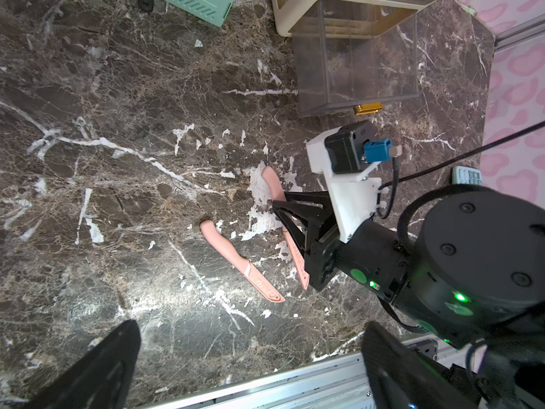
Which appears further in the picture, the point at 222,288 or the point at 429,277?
the point at 222,288

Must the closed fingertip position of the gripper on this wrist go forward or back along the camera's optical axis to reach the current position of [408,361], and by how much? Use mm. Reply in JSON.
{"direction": "back", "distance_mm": 20}

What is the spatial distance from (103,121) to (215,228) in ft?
0.539

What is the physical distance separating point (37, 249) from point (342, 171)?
293 mm

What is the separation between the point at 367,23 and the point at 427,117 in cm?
24.1

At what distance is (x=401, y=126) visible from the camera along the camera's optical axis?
1.561ft

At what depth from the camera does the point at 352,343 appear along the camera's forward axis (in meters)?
0.444

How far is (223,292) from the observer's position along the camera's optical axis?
30.4cm

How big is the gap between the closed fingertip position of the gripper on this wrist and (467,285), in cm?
11.1

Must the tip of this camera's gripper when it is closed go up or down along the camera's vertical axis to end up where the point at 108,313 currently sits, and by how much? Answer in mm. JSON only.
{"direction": "down", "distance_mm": 63}

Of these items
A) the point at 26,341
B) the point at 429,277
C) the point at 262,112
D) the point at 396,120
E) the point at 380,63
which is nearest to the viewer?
the point at 429,277

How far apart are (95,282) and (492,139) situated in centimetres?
97.5

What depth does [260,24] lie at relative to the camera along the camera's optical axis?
30.9 centimetres

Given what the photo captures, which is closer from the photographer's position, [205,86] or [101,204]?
[101,204]

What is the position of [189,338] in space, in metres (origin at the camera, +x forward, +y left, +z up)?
(0.284, 0.108, -0.161)

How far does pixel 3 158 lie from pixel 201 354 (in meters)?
0.293

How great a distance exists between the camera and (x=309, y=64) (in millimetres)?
300

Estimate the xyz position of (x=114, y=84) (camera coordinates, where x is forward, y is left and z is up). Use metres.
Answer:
(0.227, 0.169, 0.120)

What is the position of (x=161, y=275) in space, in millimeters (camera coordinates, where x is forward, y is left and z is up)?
(261, 134, -79)

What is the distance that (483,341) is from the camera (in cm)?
14.4

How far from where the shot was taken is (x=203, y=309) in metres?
0.291

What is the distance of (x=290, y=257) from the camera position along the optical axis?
1.175 feet

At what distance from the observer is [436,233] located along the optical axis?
13.9cm

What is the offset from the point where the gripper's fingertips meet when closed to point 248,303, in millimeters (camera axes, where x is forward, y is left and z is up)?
(229, 26, -82)

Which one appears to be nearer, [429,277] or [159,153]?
[429,277]

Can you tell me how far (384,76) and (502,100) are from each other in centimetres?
50.6

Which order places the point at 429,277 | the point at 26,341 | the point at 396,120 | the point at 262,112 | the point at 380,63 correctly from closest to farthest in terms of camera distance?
1. the point at 429,277
2. the point at 26,341
3. the point at 262,112
4. the point at 380,63
5. the point at 396,120
